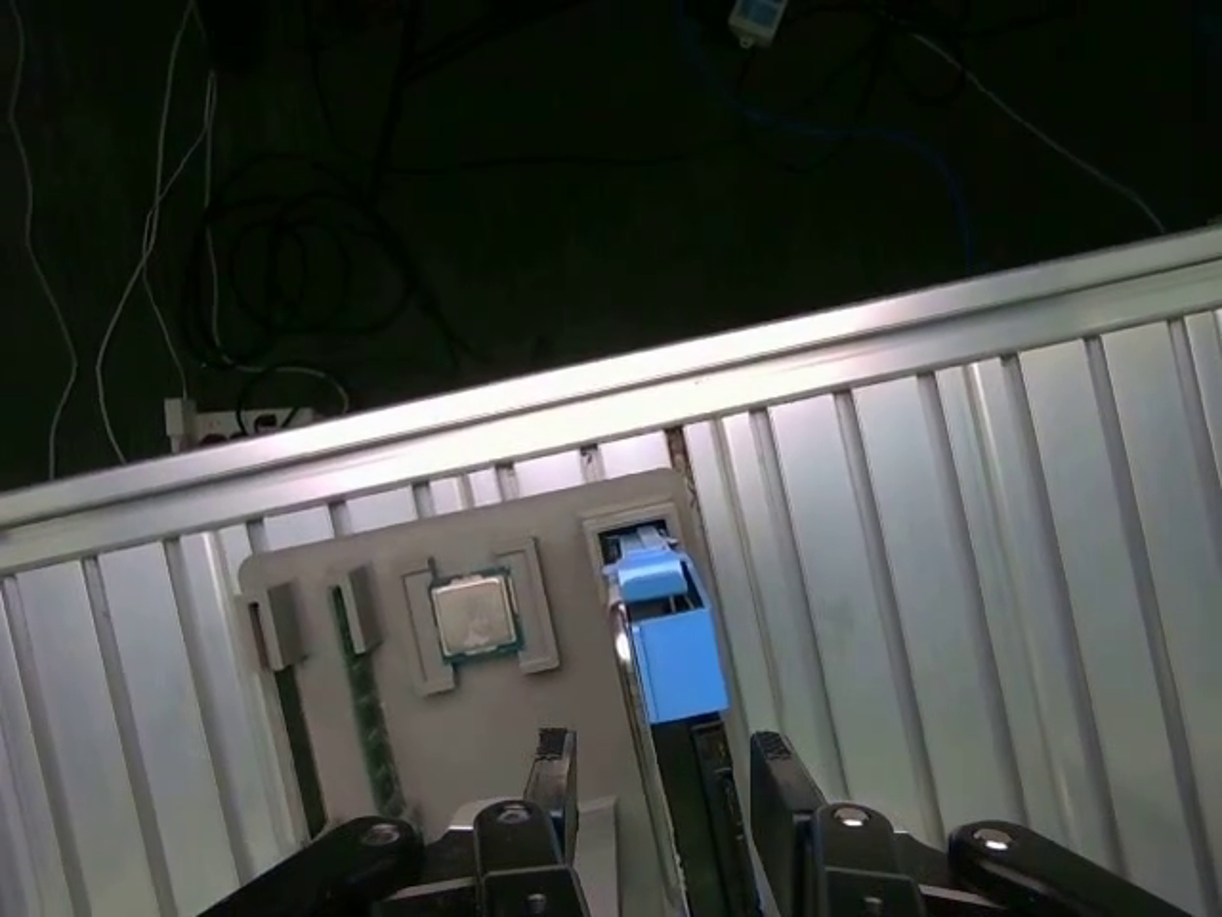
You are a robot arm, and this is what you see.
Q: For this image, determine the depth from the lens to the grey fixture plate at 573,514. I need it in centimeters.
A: 34 centimeters
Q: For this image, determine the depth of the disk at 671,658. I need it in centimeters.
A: 19 centimeters
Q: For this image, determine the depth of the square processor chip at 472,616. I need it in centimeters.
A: 33 centimeters
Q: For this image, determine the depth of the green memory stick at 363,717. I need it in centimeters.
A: 32 centimeters
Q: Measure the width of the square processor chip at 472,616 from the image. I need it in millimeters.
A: 36 millimeters
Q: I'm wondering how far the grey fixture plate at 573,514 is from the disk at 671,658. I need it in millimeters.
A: 158 millimeters
